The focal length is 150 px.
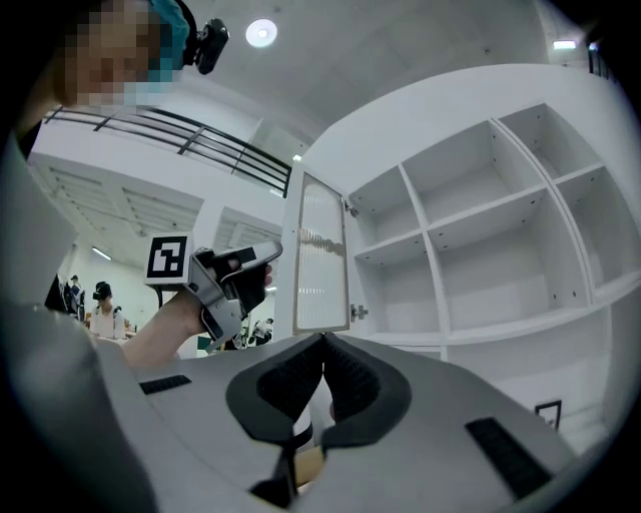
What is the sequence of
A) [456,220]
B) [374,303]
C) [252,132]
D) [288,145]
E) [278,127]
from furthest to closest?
[288,145], [278,127], [252,132], [374,303], [456,220]

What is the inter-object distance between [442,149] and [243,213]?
180.3 centimetres

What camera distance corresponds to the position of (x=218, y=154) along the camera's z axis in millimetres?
1843

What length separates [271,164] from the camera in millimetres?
2419

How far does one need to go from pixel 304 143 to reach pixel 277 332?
4391 mm

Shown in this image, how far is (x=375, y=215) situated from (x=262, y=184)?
201.3 cm

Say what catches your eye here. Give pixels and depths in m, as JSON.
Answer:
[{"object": "door", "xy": [323, 265], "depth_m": 0.482}]

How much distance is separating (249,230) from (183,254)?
2.327 metres

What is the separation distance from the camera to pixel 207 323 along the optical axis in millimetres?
158

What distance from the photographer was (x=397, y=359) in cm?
6.6

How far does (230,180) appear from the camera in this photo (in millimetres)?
1539

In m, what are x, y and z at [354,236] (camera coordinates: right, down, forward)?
(0.139, -0.079, 0.647)

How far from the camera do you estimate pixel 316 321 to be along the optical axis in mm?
408

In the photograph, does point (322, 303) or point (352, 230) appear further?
point (352, 230)

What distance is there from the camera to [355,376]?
0.231 feet

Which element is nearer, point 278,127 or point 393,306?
point 393,306

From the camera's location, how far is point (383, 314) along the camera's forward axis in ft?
2.111

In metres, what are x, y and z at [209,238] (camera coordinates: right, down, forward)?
(-1.107, -0.159, 1.287)
